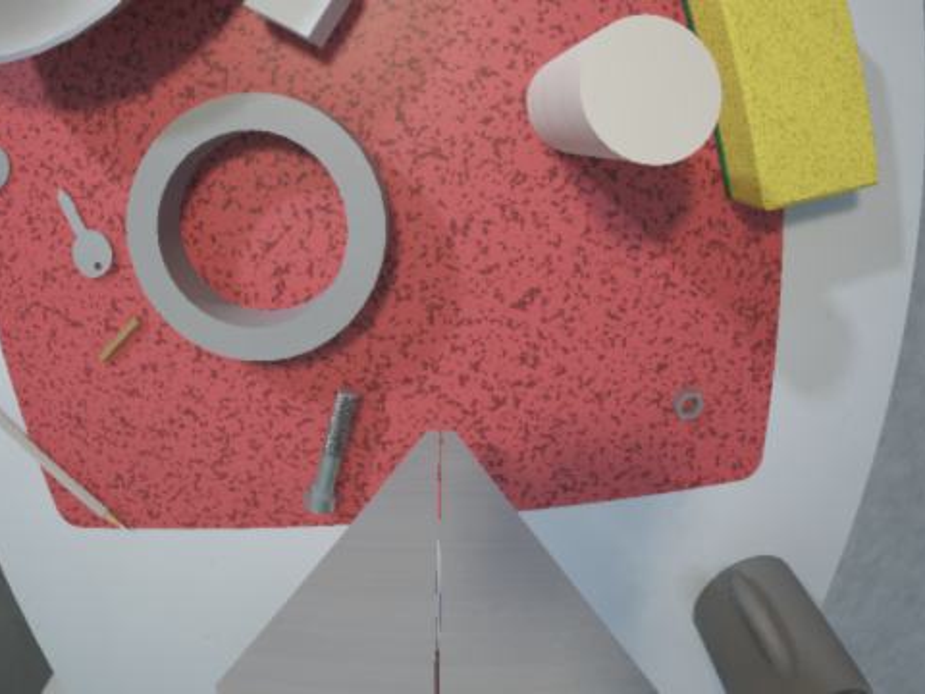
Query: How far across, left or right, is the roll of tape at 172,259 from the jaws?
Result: left by 109 millimeters
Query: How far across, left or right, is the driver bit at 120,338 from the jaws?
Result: left by 145 millimeters
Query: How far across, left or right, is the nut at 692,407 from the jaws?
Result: right by 117 millimeters
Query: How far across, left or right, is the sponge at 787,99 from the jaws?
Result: right by 128 millimeters
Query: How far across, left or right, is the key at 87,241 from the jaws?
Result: left by 157 millimeters
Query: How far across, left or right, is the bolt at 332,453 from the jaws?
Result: left by 47 millimeters
